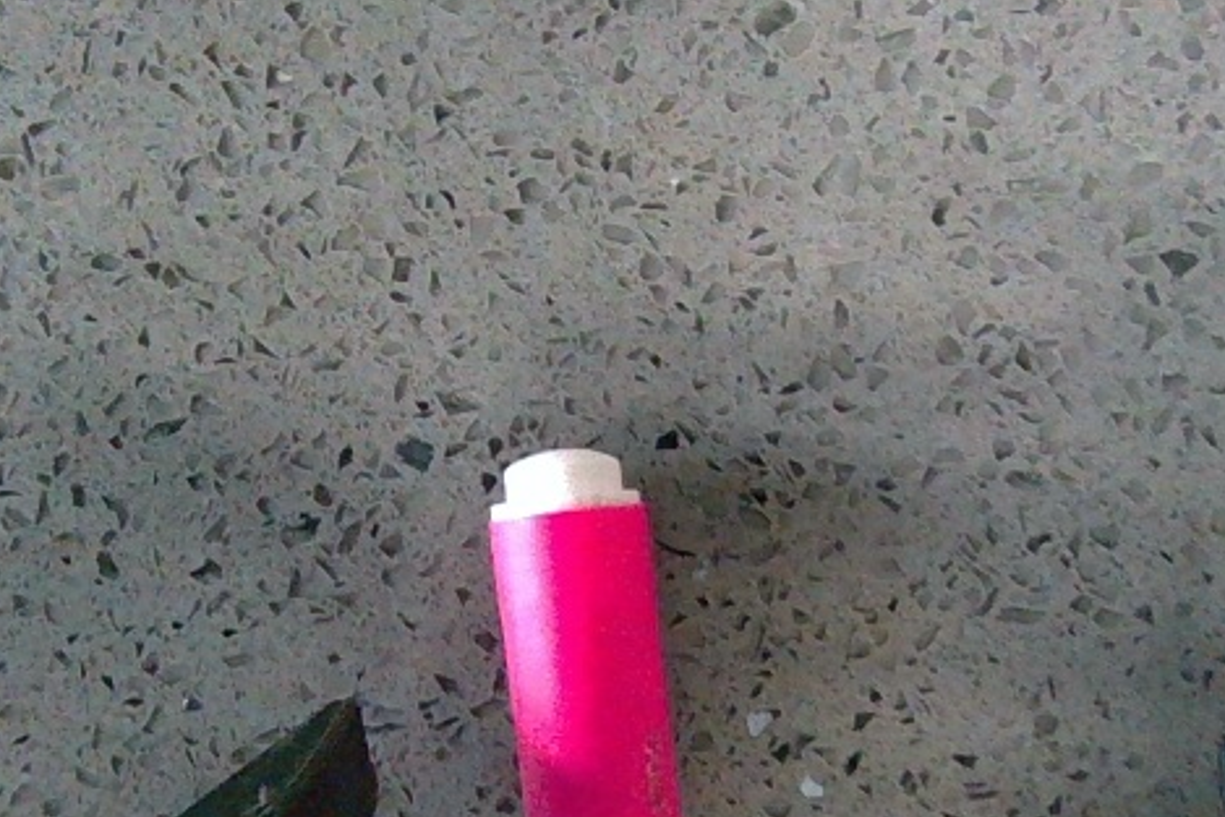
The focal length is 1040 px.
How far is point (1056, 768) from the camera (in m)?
0.110
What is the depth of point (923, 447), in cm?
11.2
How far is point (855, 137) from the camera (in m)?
0.114
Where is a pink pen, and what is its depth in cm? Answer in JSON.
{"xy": [573, 536], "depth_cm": 9.7}
